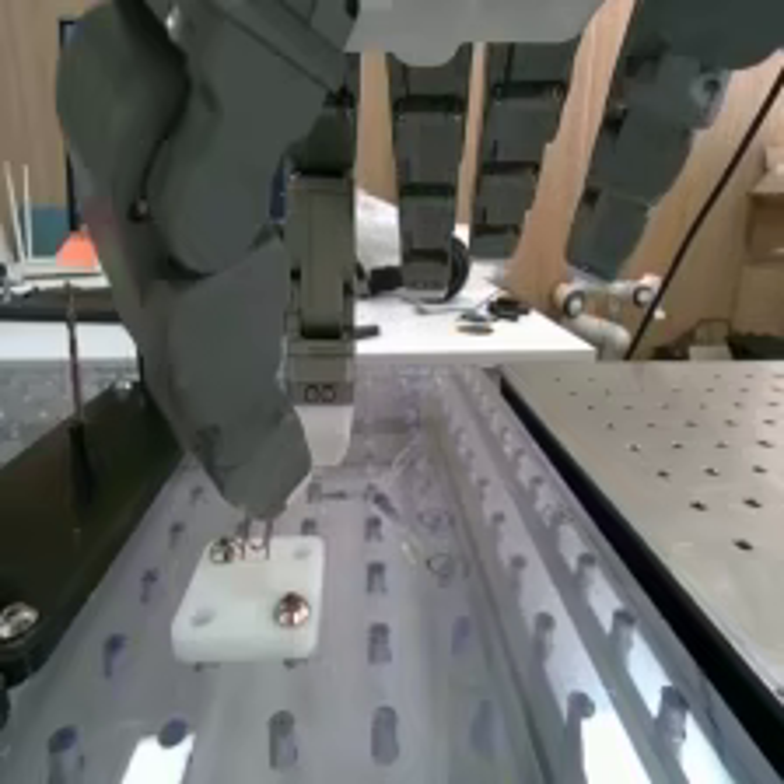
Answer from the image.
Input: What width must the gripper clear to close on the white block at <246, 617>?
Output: 3.9 centimeters
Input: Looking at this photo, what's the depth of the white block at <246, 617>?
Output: 13.2 centimeters
